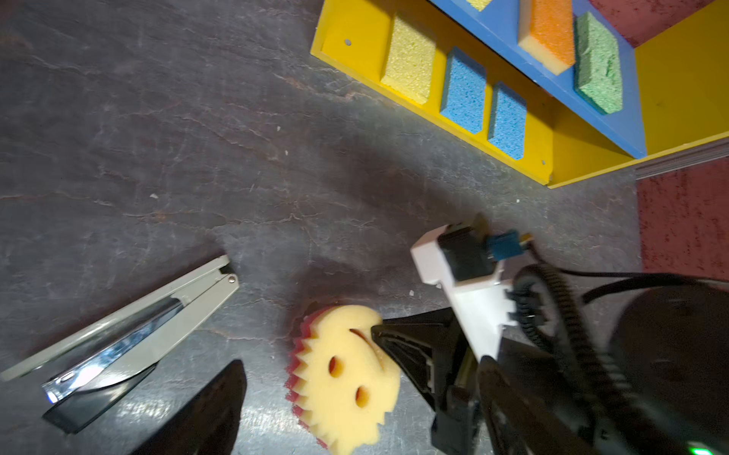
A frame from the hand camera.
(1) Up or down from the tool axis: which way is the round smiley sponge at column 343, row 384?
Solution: down
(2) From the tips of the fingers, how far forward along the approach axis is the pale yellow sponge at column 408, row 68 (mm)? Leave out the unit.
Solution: 368
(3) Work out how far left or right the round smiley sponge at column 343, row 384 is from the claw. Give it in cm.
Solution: 1.6 to the left
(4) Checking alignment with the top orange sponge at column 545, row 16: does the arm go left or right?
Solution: right
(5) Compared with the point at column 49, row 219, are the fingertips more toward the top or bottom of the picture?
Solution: bottom
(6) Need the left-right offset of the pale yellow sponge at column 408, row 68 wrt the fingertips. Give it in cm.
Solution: 6.8 to the right
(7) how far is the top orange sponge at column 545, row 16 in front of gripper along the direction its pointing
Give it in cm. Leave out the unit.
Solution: 28.8
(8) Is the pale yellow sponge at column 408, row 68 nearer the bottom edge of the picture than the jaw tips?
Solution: no
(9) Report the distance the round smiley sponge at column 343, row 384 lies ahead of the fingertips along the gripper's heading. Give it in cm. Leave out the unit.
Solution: 6.8
